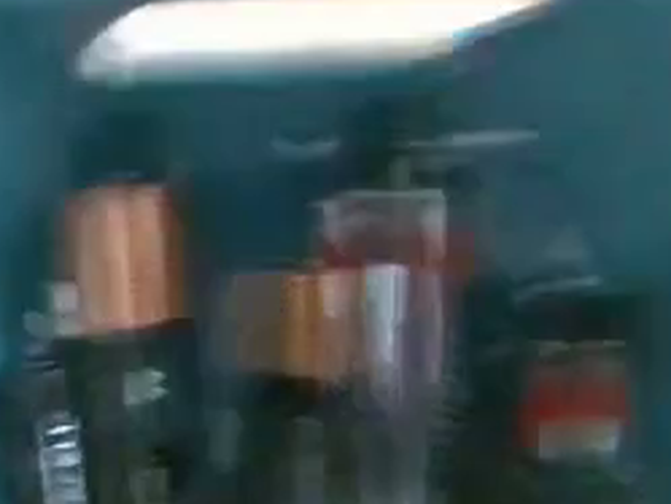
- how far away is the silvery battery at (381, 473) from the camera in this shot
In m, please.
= 0.113
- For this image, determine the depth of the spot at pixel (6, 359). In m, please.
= 0.118
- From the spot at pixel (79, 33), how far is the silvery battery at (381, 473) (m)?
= 0.066
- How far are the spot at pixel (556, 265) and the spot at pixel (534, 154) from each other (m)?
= 0.016
